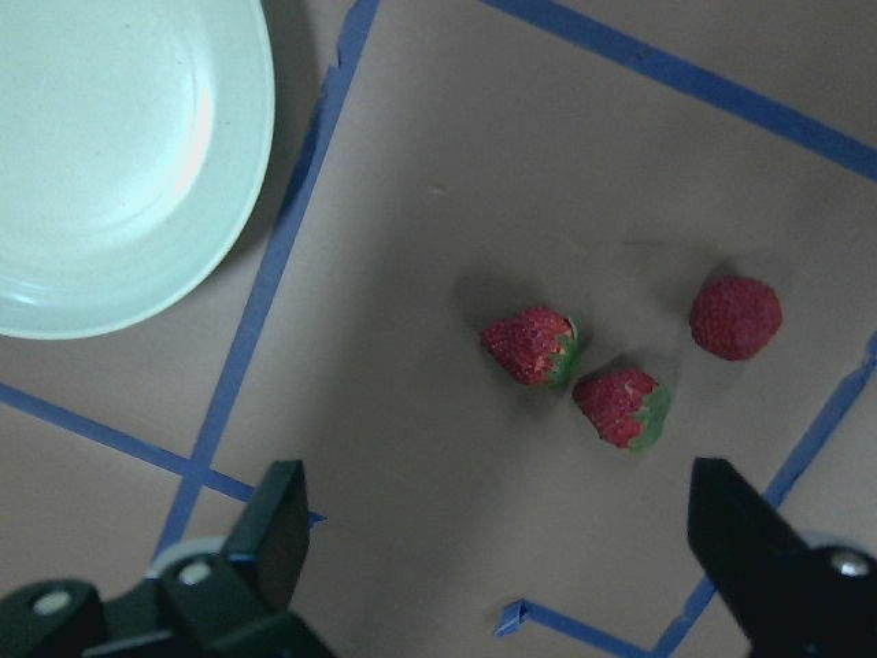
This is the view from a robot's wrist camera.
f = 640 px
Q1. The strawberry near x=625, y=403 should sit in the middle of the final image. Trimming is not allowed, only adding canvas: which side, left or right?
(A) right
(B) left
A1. (A) right

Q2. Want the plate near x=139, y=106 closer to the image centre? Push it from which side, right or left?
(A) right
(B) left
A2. (B) left

